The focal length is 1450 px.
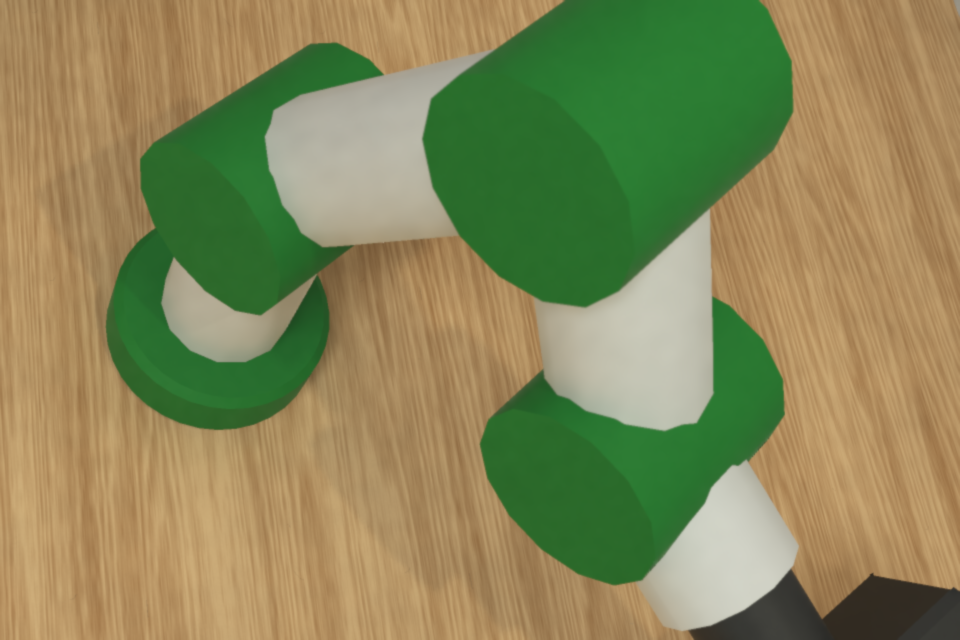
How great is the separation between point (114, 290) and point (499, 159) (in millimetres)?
309

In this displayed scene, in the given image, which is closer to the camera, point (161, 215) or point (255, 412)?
point (161, 215)

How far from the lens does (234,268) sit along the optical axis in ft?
1.854

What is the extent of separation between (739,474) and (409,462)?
236mm

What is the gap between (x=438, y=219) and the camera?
48.3 cm

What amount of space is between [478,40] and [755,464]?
29.5cm

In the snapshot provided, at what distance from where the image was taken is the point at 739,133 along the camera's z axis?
0.428 m

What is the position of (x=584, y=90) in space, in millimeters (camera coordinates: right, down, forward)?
(29, -63, 395)

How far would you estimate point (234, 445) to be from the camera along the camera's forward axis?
0.693 meters

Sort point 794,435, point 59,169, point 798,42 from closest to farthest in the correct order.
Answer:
point 59,169
point 794,435
point 798,42

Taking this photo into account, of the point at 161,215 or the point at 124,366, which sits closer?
the point at 161,215

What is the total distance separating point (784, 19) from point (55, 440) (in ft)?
1.824

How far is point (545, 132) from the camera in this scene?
0.399m

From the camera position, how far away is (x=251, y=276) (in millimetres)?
560

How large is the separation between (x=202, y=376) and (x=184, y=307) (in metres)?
0.037

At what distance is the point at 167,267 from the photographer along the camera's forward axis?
2.238ft

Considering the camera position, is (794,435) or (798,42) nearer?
(794,435)

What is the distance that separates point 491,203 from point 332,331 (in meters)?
0.318

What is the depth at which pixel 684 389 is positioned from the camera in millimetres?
490

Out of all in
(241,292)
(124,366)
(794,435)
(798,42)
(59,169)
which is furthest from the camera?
(798,42)

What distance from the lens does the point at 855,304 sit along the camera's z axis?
0.873 metres

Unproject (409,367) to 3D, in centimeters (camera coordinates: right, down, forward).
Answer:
(-3.6, 2.4, 74.6)

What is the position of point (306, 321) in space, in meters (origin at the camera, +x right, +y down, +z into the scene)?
(-0.084, 0.001, 0.696)
